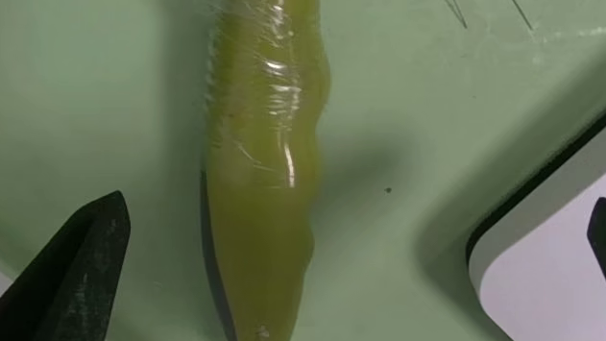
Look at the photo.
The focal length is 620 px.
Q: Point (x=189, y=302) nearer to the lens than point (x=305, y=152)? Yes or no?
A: no
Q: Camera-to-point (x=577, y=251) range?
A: Around 154 millimeters.
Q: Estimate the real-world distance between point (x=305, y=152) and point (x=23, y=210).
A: About 83 millimeters, straight-line.
